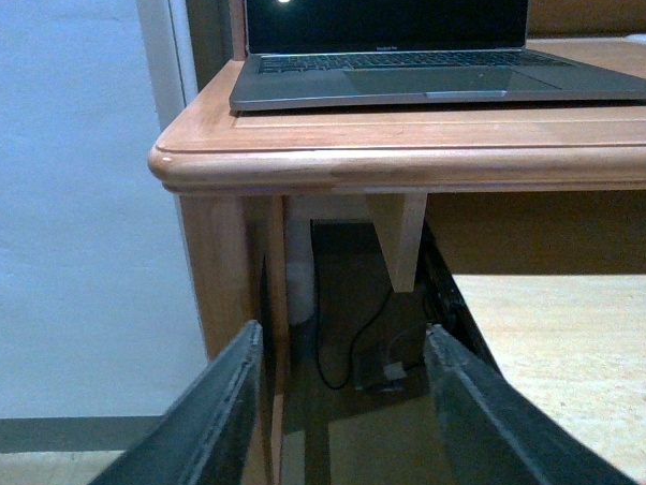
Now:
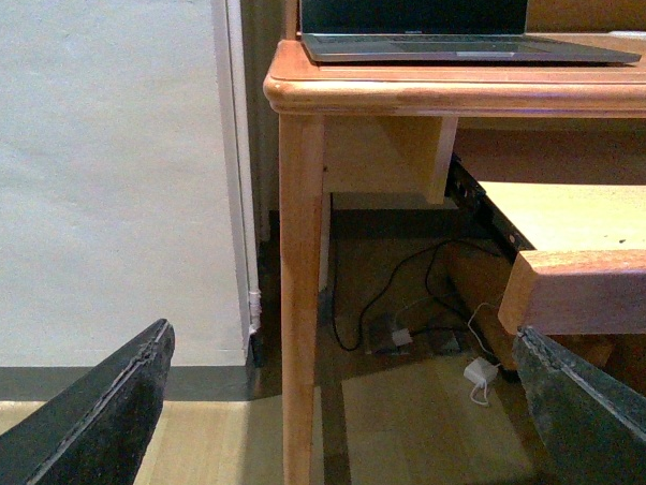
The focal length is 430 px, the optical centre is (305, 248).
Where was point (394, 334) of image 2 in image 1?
[386, 368]
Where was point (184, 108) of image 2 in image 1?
[120, 142]
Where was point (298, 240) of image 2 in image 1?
[224, 342]
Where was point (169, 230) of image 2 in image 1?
[117, 276]
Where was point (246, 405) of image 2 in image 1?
hidden
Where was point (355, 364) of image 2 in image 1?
[343, 402]
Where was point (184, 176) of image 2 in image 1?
[128, 218]
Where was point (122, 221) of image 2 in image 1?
[63, 268]
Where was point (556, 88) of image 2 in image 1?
[565, 153]
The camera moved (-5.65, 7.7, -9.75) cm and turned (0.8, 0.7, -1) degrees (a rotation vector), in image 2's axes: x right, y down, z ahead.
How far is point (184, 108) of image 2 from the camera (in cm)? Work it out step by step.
Same point in image 1: (120, 142)
Lens distortion: small
Corrected for the turn = (120, 142) rotated by (-0.8, -0.7, 1) degrees = (116, 145)
Disparity in x = 116 - 184 = -68 px
Pixels from centre = 116 - 305 = -189 px
Depth = (focal length × move right - pixels from centre × move ahead) / disparity = (430 × (-5.65) - (-189) × (-9.75)) / (-68) = (-2429.5 - 1842.75) / (-68) = -4272.25 / (-68) = 62.8 cm
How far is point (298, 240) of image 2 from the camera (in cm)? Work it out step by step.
Same point in image 1: (224, 342)
Lens distortion: small
Corrected for the turn = (224, 342) rotated by (-0.8, -0.7, 1) degrees = (217, 347)
Disparity in y = 347 - 240 = 107 px
Pixels from centre = 347 - 248 = 99 px
Depth = (focal length × move down - pixels from centre × move ahead) / disparity = (430 × 7.7 - 99 × (-9.75)) / 107 = (3311 - (-965.25)) / 107 = 4276.25 / 107 = 40.0 cm
